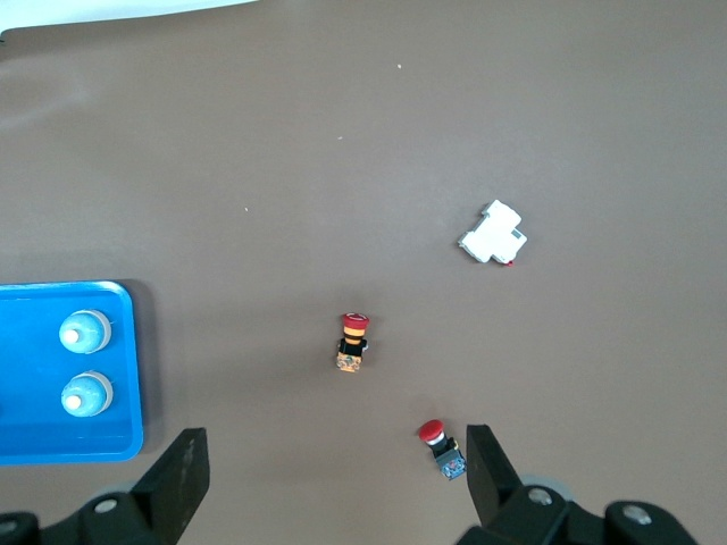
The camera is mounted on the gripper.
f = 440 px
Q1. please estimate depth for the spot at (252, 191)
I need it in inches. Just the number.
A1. 24.6

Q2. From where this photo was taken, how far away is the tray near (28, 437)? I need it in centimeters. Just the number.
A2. 65.9

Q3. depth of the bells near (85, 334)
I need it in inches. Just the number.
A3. 24.0

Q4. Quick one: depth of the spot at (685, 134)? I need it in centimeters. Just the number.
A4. 59.5

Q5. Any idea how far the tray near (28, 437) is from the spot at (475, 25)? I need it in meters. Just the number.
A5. 0.886

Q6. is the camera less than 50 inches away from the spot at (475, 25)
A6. yes

